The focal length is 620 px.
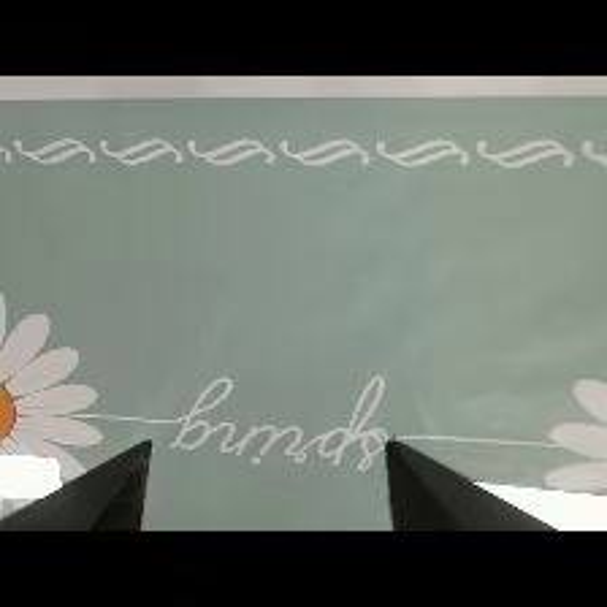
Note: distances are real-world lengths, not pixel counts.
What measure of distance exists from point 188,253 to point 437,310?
10.5cm

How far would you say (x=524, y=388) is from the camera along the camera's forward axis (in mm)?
260

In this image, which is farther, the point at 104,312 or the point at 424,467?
the point at 104,312

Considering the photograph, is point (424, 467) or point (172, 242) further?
point (172, 242)

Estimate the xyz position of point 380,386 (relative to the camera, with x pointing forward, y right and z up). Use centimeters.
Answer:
(27.0, 5.1, -2.1)

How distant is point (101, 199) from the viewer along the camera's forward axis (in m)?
0.256

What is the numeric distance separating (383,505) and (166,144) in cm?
18.8

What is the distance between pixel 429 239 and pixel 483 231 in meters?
0.020

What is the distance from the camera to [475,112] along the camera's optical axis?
8.88 inches

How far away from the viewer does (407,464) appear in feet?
0.571

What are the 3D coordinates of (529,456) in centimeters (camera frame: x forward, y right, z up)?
(27.2, 11.6, -5.2)

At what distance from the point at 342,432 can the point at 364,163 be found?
0.118 metres

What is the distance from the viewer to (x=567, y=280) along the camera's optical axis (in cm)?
24.1

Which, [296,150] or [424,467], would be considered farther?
[296,150]

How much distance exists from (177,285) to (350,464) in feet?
0.374

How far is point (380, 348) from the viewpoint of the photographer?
26.3cm

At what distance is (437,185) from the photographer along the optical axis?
23.6 centimetres

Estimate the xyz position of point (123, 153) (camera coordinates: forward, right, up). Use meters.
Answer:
(0.249, -0.056, 0.074)

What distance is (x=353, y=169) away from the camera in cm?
23.9

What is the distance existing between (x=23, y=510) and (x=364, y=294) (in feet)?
0.525

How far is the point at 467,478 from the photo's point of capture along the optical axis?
0.280 m
